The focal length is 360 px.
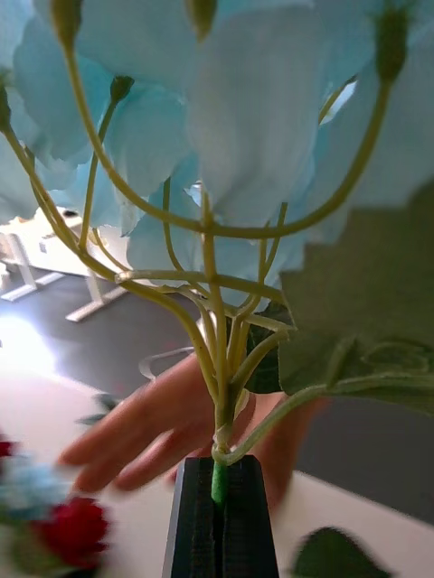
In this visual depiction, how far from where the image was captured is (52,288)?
3512 mm

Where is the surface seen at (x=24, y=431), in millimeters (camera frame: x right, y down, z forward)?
(-343, 258, 644)

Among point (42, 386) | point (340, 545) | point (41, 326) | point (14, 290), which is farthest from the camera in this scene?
point (14, 290)

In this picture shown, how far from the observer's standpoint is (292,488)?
46.3 cm

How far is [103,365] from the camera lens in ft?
7.01

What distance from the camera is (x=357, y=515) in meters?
0.42

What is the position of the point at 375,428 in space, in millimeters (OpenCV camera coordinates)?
(649, 551, 1401)

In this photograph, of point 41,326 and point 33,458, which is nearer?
point 33,458

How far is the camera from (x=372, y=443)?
134.5cm

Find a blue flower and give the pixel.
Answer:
[226, 117]

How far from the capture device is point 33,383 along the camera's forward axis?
0.78 m

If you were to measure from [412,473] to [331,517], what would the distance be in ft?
3.37

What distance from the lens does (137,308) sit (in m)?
2.77

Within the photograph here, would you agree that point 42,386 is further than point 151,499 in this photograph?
Yes

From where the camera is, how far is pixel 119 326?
2.56 metres

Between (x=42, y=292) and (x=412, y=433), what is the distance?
3.29m

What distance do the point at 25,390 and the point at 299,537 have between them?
24.21 inches

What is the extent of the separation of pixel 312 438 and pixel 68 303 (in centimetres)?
240.5
